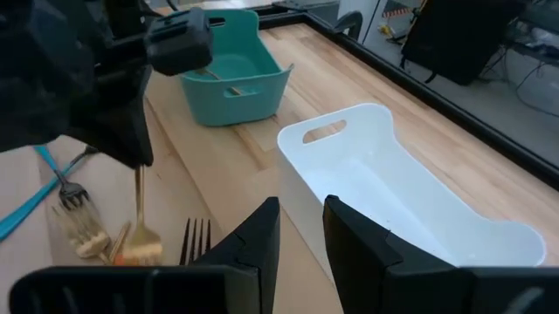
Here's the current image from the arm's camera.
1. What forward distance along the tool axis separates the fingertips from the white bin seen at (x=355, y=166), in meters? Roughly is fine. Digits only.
0.23
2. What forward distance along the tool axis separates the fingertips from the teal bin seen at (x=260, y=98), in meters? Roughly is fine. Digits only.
0.26
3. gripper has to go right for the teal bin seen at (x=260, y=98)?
No
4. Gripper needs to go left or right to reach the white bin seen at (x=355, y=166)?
right
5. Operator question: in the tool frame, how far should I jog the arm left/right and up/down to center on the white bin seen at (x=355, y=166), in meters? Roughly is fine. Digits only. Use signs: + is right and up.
[0.09, -0.08]
